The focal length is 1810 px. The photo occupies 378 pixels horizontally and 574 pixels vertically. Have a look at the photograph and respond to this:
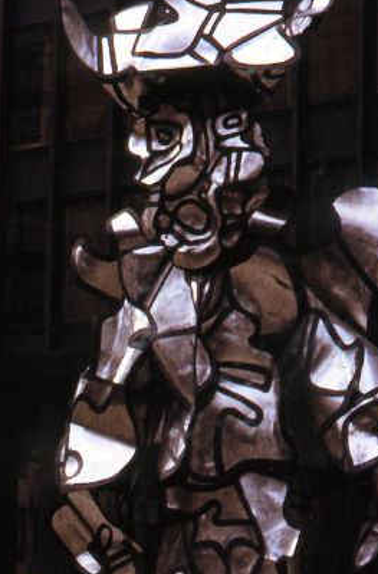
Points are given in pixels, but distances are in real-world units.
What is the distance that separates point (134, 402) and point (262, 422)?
119 cm

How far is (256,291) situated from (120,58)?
239 centimetres

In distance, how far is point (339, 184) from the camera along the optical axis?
101 ft

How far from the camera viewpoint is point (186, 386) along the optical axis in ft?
52.0

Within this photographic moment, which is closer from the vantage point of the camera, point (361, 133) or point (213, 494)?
point (213, 494)

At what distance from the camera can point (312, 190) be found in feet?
101

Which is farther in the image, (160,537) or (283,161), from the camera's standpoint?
(283,161)

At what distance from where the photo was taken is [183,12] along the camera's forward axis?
16.4 metres

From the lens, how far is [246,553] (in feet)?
51.2

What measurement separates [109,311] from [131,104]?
191cm

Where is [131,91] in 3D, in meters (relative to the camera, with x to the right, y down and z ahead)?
(-0.51, -1.73, 16.25)

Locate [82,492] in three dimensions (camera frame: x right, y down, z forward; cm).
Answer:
(-95, 184, 1617)

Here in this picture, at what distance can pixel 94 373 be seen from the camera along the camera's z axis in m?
16.3

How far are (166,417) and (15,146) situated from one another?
18.6 m

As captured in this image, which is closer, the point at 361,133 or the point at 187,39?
the point at 187,39

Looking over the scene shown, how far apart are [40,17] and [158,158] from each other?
19002 mm

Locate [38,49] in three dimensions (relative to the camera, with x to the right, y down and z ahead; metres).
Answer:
(-2.82, -4.43, 34.50)

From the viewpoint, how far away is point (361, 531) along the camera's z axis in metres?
15.8

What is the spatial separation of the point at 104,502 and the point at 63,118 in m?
17.7

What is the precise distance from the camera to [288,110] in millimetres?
31239

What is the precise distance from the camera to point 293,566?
51.2 feet
